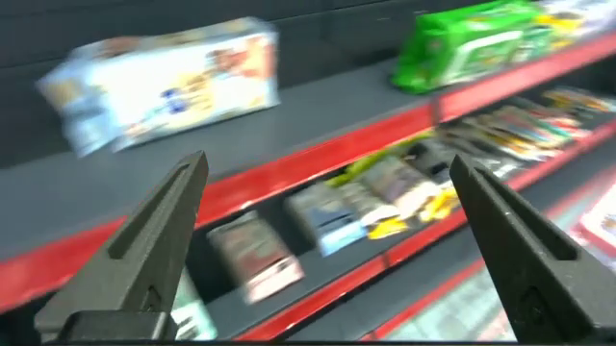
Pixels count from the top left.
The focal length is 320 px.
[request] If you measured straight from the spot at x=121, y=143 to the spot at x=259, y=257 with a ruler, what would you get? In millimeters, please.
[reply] 407 mm
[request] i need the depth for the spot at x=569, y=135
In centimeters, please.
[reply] 106.3 cm
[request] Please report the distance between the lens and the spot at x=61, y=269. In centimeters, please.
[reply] 31.5 cm
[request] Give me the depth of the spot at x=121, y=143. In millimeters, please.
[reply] 399 mm
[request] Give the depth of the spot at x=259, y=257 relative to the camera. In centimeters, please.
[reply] 71.5 cm
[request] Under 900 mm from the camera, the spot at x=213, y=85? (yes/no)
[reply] yes
